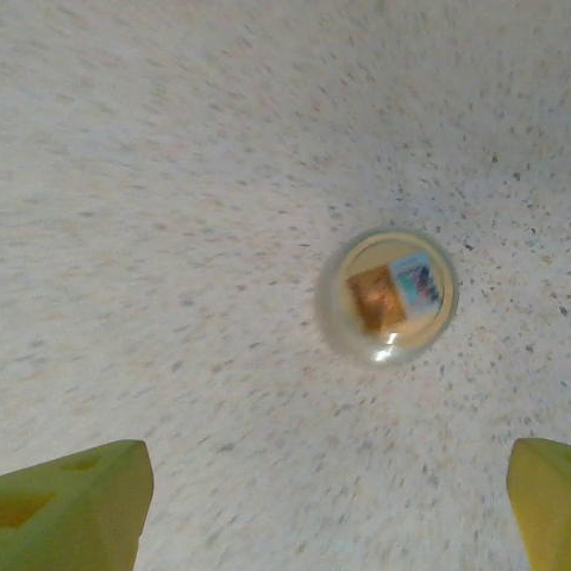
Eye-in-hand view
the bottle at (388, 294) lateral side vs the fingertips: right
the bottle at (388, 294) forward separation from the fingertips along the tool axis: 14.2 centimetres
